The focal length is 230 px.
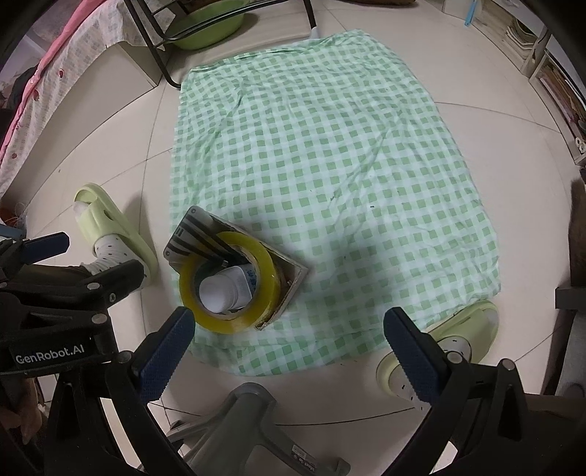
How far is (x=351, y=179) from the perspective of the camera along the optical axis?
381 millimetres

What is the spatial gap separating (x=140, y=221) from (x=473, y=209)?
71.9 cm

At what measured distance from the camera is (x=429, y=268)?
335mm

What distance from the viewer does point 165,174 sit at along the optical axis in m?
0.46

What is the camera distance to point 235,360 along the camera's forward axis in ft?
1.20

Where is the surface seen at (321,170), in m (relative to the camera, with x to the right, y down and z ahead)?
(0.056, -0.135, 0.394)

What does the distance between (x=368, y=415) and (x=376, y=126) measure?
568mm

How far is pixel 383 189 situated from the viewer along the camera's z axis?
0.37 m

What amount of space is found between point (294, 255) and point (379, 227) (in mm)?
154

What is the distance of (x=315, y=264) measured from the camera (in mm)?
377

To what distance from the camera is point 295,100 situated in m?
0.42

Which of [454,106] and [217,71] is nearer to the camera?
[454,106]

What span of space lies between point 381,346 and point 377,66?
0.62 metres

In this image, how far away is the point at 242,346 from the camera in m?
0.37

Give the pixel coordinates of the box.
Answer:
(291,280)

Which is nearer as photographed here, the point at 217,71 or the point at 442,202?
the point at 442,202

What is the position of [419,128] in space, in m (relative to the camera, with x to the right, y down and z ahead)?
(0.267, -0.239, 0.362)
